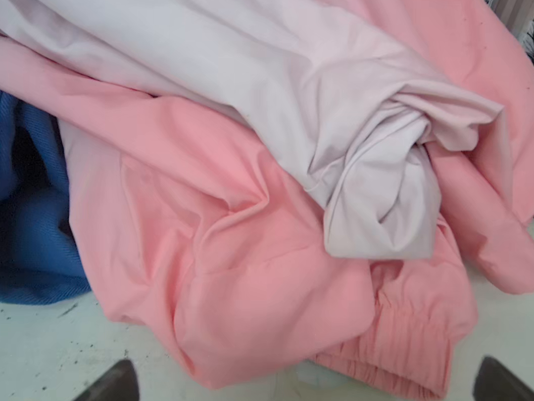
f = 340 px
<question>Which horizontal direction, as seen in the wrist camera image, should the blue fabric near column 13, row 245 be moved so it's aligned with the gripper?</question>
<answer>right</answer>
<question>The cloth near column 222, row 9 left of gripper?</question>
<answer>Yes.</answer>
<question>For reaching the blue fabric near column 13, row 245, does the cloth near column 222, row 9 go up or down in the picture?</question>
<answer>down</answer>
